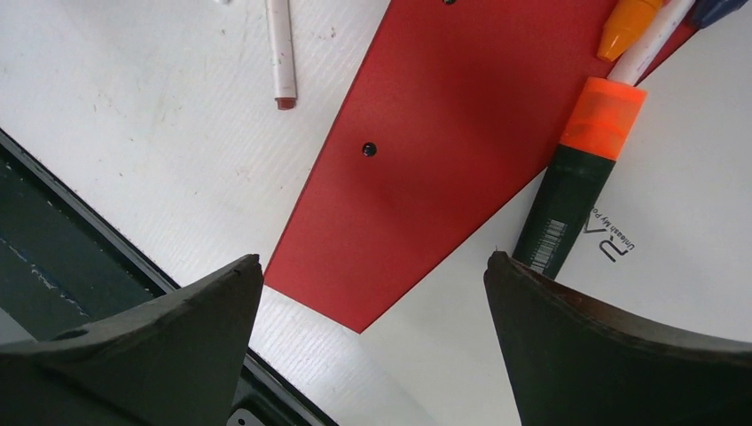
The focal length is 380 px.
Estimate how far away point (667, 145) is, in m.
0.182
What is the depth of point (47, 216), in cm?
31.0
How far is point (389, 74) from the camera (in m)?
0.201
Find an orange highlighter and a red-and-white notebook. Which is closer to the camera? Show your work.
Orange highlighter: pixel (609, 102), depth: about 17.1 cm
Red-and-white notebook: pixel (476, 68), depth: about 19.1 cm
Depths: 17.1 < 19.1
Answer: orange highlighter
